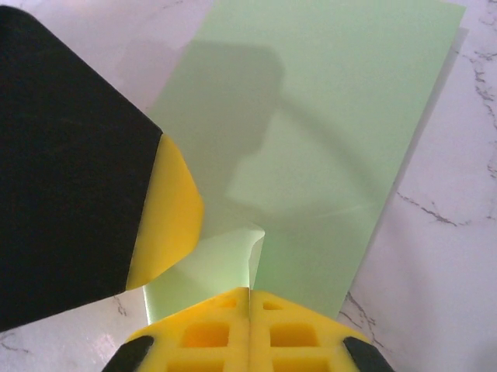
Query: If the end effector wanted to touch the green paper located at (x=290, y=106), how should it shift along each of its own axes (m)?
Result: 0.015 m to the right, 0.052 m up and 0.049 m forward, relative to the hand.
